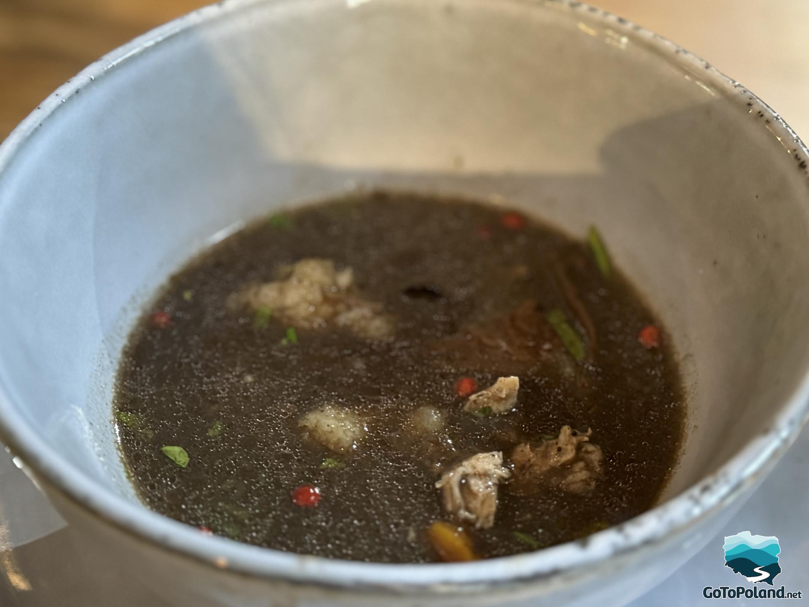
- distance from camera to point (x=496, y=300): 10.3 in
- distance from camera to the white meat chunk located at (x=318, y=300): 10.1 in
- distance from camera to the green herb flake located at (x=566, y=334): 9.8 in
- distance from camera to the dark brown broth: 9.4 in
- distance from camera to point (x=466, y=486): 8.4 in
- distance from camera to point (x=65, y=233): 9.1 in
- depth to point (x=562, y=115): 10.9 in
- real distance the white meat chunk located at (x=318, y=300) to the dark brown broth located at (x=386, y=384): 1.2 in
